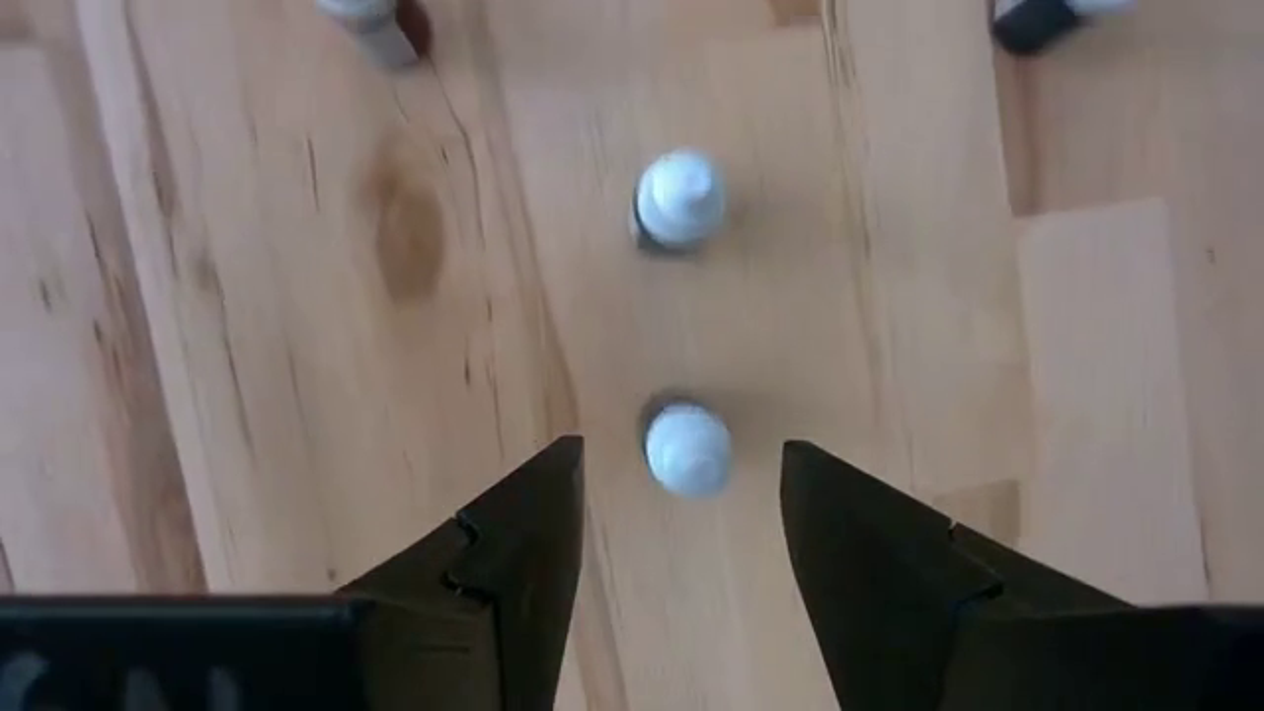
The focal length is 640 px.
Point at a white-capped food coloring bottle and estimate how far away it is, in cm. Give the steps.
Position in the image: (686, 449)
Opposite edges: (642, 446), (731, 446)
Span in pixels = 731 - 642 = 89 px
Actual span: about 1.9 cm
Depth = focal length * actual span / span in pixels = 640 * 1.9 / 89 = 13.7 cm
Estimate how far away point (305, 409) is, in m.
0.161
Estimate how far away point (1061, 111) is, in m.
0.168
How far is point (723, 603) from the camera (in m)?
0.174
